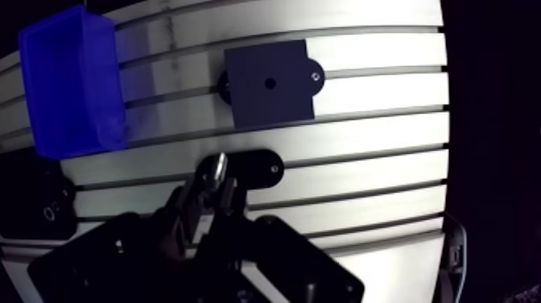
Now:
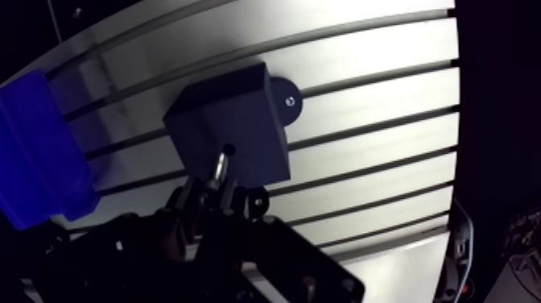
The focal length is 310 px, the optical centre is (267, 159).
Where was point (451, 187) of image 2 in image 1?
[444, 186]
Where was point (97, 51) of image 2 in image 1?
[168, 14]
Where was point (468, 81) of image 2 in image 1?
[461, 156]
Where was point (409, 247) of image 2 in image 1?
[405, 247]
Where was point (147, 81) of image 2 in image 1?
[202, 47]
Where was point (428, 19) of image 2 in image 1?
[422, 32]
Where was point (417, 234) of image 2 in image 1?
[413, 235]
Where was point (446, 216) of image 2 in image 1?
[440, 219]
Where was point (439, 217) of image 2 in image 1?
[433, 219]
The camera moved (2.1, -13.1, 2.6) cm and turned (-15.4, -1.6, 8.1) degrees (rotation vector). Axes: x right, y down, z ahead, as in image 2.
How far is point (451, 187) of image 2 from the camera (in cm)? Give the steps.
In image 1: (444, 186)
Lens distortion: too large to triangulate
Estimated depth ≈ 33.1 cm
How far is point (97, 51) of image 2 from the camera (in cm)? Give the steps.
In image 1: (168, 14)
Lens distortion: too large to triangulate
Estimated depth ≈ 24.8 cm
